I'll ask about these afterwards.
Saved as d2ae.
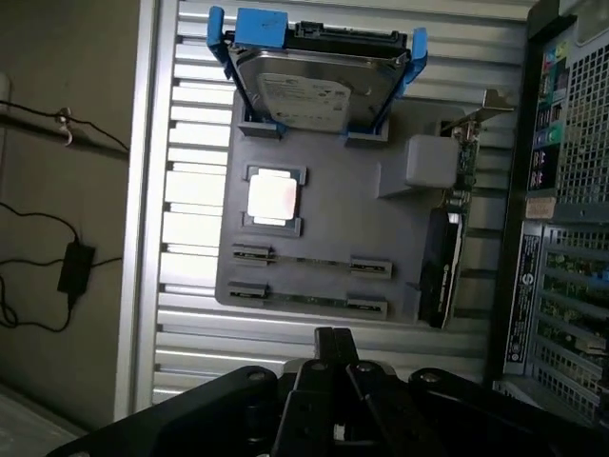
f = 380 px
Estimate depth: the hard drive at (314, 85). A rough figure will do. 236 millimetres.
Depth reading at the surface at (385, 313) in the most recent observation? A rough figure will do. 334 millimetres.
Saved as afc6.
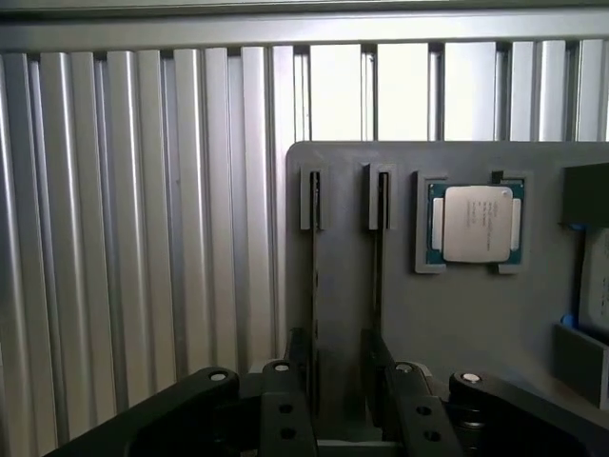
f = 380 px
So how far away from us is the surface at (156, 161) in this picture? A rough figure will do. 228 millimetres.
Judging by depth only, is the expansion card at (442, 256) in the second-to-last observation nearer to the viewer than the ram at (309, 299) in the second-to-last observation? Yes.
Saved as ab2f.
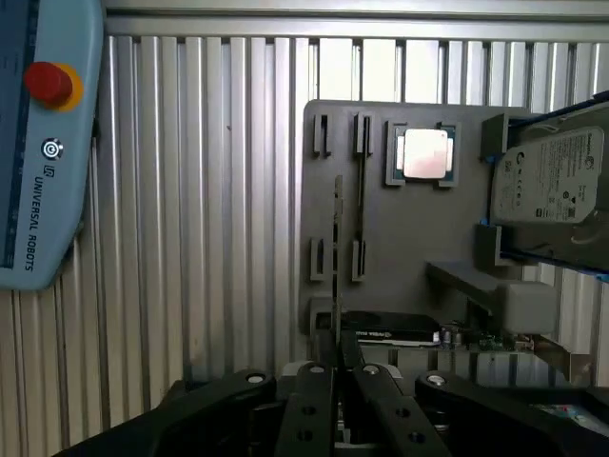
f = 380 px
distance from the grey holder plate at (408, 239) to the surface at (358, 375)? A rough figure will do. 255 millimetres.
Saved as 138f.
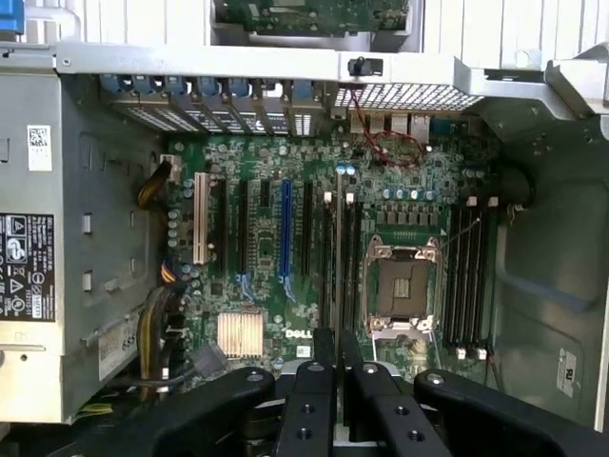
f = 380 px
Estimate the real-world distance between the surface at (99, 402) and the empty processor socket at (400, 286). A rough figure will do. 290 millimetres.
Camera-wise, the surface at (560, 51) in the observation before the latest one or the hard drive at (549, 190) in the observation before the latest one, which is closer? The hard drive at (549, 190) in the observation before the latest one.
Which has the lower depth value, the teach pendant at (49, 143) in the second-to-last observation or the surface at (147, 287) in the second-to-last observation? The teach pendant at (49, 143) in the second-to-last observation.
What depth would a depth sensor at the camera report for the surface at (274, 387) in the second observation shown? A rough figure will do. 97 millimetres.
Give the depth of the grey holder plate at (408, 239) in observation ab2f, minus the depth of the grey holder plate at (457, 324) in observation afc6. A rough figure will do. 120 millimetres.
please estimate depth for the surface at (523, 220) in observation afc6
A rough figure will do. 207 millimetres.
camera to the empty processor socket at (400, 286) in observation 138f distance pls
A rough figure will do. 370 millimetres.
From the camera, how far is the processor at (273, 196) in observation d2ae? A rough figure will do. 337 millimetres.
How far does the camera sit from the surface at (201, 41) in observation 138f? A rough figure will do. 369 millimetres.
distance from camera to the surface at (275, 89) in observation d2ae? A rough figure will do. 251 millimetres.
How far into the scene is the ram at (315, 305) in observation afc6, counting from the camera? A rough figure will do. 222 millimetres.
